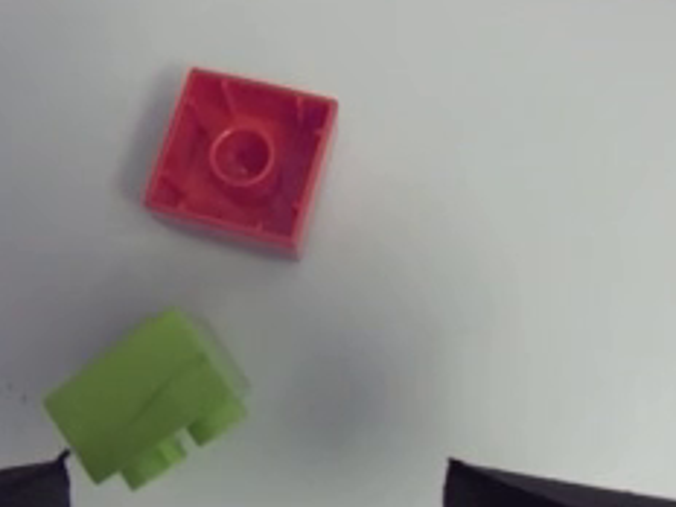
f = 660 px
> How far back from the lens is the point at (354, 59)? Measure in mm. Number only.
158
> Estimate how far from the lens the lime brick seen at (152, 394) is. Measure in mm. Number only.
113
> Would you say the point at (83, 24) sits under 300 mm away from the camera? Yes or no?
yes
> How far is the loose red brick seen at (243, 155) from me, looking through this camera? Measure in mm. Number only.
139
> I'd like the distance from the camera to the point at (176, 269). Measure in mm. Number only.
148
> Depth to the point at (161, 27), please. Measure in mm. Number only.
159
